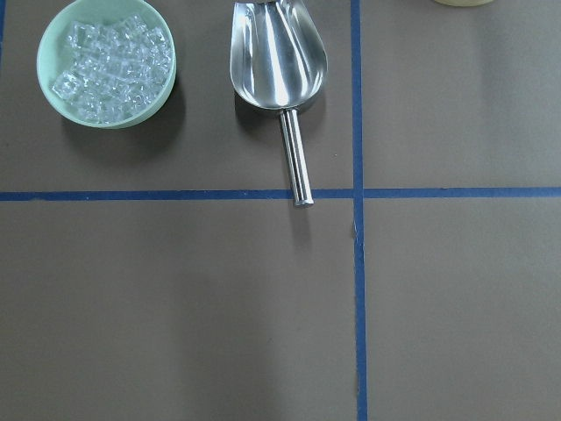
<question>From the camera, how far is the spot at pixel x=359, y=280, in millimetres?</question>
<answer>415 millimetres</answer>
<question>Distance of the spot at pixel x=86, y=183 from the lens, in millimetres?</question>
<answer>435 millimetres</answer>
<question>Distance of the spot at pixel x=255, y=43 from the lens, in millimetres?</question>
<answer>416 millimetres</answer>
